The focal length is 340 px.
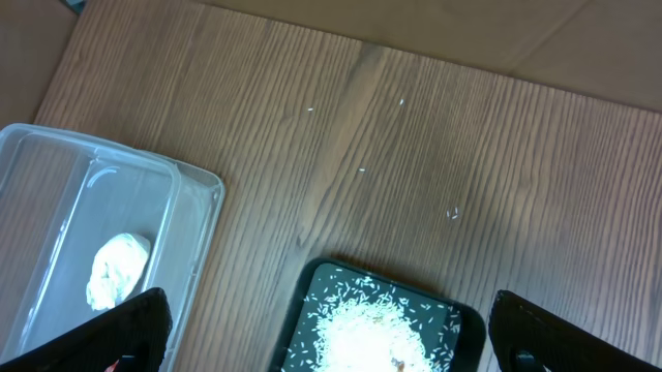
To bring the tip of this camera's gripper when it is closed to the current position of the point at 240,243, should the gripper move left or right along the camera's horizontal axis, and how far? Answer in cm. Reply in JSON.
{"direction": "left", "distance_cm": 10.1}

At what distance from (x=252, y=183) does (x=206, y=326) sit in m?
0.17

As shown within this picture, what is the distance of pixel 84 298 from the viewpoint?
0.39 meters

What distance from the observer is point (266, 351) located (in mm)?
368

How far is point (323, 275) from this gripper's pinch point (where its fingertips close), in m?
0.28

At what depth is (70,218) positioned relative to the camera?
1.319ft

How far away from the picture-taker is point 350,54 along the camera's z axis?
1.357 ft

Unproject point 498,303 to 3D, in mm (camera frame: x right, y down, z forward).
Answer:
(47, 33, 91)

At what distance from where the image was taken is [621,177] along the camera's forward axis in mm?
370

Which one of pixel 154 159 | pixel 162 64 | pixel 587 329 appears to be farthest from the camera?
pixel 162 64

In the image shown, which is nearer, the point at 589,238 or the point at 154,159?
the point at 154,159

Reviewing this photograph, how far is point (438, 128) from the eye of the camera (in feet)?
1.29

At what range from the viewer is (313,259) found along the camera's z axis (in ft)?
1.24

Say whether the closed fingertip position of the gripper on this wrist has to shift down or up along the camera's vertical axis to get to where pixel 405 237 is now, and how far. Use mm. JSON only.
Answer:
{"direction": "down", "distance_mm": 24}

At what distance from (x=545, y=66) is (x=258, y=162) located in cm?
33.7

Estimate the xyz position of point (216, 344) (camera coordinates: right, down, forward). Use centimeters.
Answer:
(-12.4, 17.9, 37.3)

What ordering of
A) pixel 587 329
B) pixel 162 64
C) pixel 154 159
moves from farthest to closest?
1. pixel 162 64
2. pixel 587 329
3. pixel 154 159

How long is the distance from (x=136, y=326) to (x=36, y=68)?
0.51 metres

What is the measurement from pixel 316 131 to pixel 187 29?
22.0cm

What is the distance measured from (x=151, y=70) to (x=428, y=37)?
344mm

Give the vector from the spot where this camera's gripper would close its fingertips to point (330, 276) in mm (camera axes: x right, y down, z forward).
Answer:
(3, 67, 277)

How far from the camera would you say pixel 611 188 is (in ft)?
1.21

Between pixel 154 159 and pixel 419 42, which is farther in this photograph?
pixel 419 42

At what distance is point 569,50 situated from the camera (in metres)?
0.33

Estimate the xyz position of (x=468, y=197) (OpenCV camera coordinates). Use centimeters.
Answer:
(15.8, 1.5, 37.9)

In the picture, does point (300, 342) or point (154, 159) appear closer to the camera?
point (154, 159)

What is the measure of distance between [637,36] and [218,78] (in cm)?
42.5
